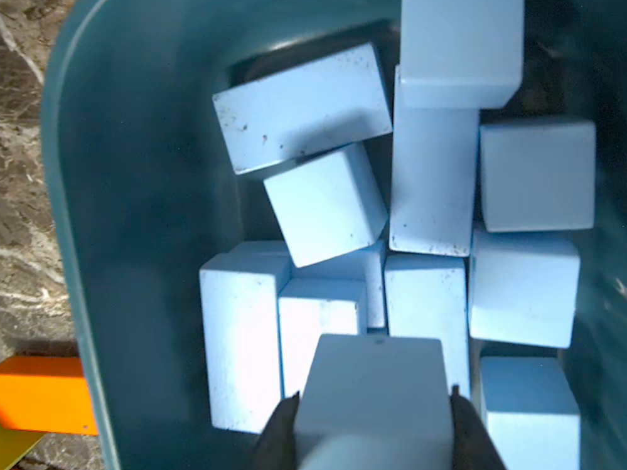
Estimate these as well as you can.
Question: Quick check: width of the blue block seen at (537,155) (centimetres)?
Answer: 3.2 centimetres

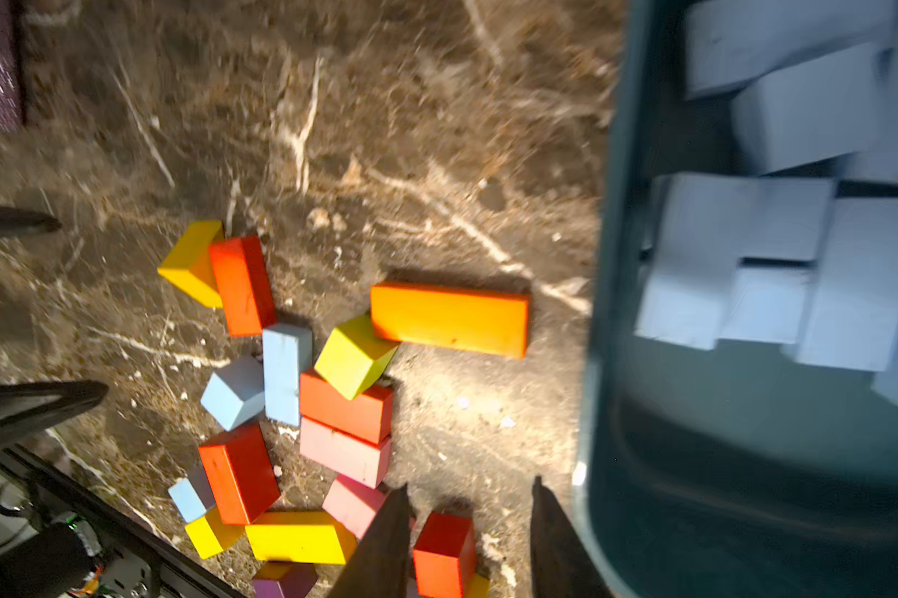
Question: Quick check: width of the long orange bar seen at (470,320) (centimetres)?
Answer: 3.1 centimetres

